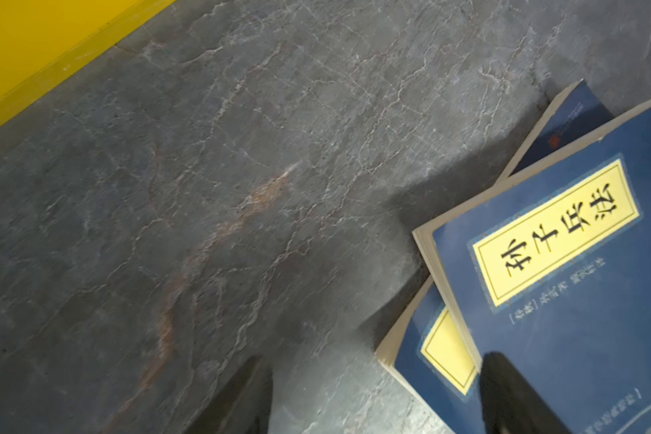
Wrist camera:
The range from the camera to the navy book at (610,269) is 17 cm.
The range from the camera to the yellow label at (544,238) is 16 cm.
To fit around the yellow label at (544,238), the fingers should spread 3 cm.
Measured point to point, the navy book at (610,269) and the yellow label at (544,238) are 4 cm apart.
